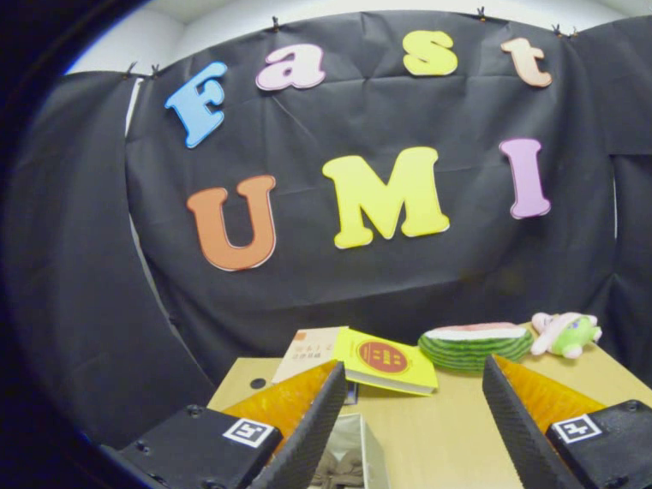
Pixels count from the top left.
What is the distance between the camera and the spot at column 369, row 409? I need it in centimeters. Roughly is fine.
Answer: 56 cm
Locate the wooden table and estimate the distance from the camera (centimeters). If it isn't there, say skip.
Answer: column 446, row 451, 36 cm
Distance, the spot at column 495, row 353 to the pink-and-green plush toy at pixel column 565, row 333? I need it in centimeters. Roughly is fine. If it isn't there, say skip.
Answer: 20 cm
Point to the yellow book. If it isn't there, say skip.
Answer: column 385, row 360
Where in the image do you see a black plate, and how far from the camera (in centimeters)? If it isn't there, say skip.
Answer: skip
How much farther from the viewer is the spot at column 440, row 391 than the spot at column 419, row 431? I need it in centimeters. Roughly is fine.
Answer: 11 cm
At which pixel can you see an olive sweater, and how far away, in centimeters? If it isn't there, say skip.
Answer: skip
